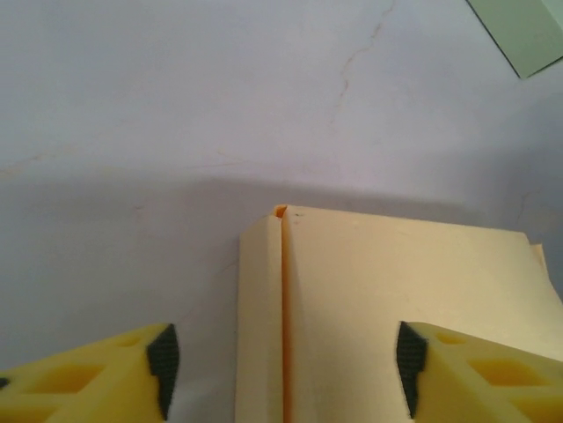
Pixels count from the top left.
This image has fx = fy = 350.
From the look of it, point [261, 250] is 13.0 centimeters from the camera.
Between point [30, 225] and point [261, 250], the distance is 8.7 centimeters.
Between point [216, 328] and point [412, 112], the distance is 18.5 centimeters.
From where the picture was taken, point [216, 328] is about 14.6 centimeters away.
Point [465, 307] and point [76, 258] sit about 15.5 centimeters from each other.
From the look of it, point [76, 258] is 13.1 centimeters from the camera.
The camera sees point [30, 225] at a depth of 12.8 centimeters.
Of point [412, 112] and point [465, 307], the one farther from the camera is point [412, 112].
